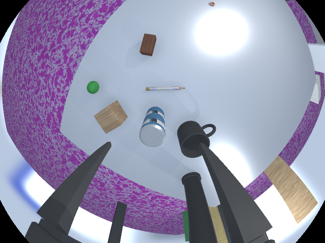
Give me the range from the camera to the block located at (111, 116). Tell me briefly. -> I'd say 27.6 centimetres.
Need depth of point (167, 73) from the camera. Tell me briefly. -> The depth is 29.3 centimetres.
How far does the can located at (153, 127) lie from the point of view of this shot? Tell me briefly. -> That's 20.9 centimetres.
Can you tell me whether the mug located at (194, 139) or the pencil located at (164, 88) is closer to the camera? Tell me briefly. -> The pencil is closest.
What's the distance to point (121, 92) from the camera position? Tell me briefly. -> 31.2 centimetres or so.
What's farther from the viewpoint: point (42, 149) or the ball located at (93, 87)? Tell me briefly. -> Point (42, 149) lies farther out.
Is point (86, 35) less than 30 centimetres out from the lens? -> no
